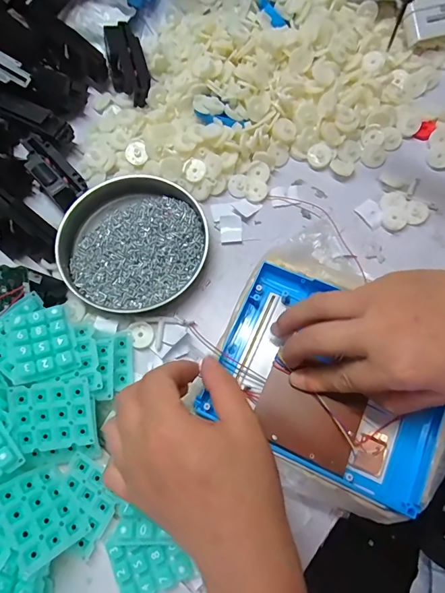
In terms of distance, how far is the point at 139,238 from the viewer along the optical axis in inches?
14.52

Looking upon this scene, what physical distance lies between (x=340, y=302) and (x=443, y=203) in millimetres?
205

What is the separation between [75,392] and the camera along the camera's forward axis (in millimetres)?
294

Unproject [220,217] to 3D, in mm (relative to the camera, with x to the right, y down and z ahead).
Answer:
(-2, -78, 379)

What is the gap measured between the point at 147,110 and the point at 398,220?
0.939 ft

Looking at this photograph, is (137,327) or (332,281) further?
(137,327)

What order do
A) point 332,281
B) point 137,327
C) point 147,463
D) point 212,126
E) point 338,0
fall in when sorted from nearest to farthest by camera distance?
point 147,463
point 332,281
point 137,327
point 212,126
point 338,0

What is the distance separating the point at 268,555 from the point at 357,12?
51.4 centimetres

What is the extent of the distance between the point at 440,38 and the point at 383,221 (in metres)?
0.228

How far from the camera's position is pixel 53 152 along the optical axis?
1.293 ft

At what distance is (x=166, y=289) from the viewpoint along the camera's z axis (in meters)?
0.355

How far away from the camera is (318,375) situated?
0.272 m

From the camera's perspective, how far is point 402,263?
0.354 metres

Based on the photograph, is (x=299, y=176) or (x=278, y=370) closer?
(x=278, y=370)

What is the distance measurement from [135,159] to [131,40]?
148mm

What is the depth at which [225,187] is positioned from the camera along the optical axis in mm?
387

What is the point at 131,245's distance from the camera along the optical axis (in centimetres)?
36.7

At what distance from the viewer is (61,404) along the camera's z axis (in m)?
0.291

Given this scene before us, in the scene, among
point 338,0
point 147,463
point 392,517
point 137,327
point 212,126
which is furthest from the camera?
point 338,0

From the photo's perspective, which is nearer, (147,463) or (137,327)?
(147,463)

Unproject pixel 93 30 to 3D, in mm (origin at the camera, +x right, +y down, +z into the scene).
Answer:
(-150, -308, 446)

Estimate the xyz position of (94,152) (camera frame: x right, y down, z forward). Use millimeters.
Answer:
(-134, -151, 404)

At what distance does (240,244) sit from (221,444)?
208 mm
